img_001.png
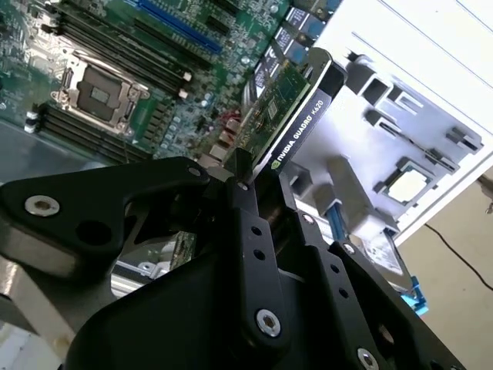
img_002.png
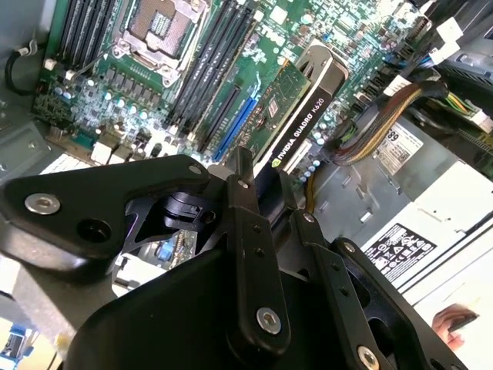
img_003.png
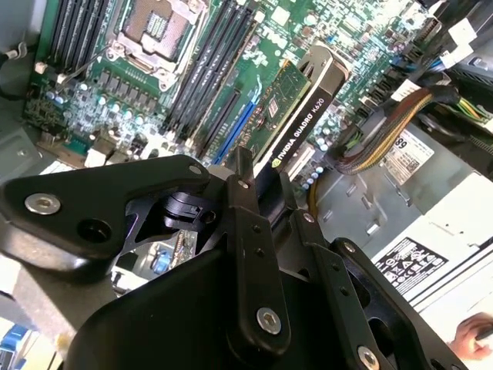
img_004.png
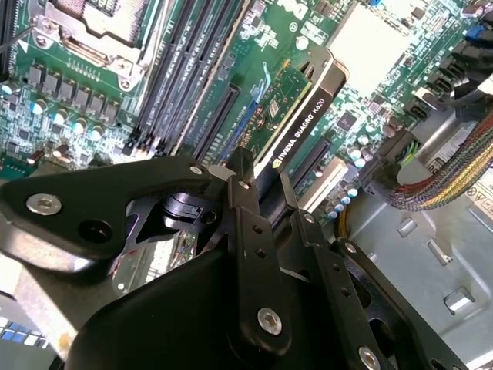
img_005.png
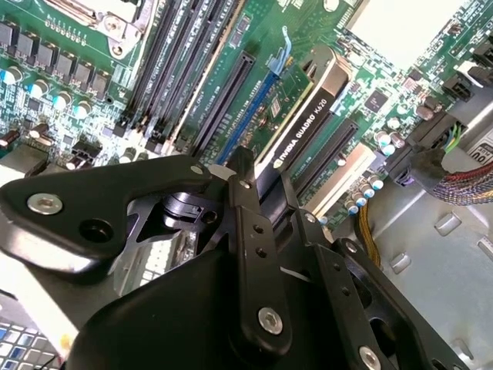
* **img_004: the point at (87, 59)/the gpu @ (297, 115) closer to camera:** the gpu @ (297, 115)
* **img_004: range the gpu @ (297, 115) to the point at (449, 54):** 154 millimeters
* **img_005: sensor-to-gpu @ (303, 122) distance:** 141 millimeters
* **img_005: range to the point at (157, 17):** 167 millimeters
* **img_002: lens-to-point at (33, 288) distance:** 60 millimeters
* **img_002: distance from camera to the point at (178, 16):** 294 millimeters
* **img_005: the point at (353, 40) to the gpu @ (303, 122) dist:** 76 millimeters
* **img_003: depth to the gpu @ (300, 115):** 130 millimeters
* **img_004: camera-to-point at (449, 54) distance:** 206 millimeters
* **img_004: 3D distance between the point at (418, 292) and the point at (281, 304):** 156 millimeters
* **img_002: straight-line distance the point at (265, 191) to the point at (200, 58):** 219 millimeters
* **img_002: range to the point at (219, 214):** 114 millimeters
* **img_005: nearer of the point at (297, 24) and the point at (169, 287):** the point at (169, 287)
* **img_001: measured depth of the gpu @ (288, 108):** 129 millimeters
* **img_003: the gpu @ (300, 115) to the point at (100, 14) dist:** 249 millimeters
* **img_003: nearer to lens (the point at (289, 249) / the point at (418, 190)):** the point at (289, 249)
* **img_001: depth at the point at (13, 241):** 60 millimeters
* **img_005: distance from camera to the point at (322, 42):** 178 millimeters
